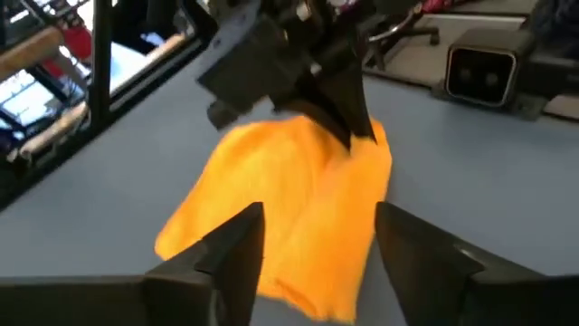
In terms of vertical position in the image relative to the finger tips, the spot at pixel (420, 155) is further up.
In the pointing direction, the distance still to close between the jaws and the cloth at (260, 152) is 14.5 cm.
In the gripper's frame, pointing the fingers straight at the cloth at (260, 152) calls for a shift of 3.8 cm to the left and 2.0 cm down.
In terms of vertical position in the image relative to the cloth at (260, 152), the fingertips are further down.
